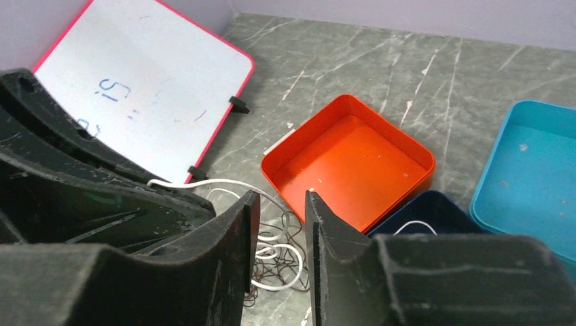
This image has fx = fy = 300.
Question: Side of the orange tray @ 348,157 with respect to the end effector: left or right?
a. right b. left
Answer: a. right

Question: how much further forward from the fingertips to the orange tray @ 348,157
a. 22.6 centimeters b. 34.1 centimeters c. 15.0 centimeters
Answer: a. 22.6 centimeters

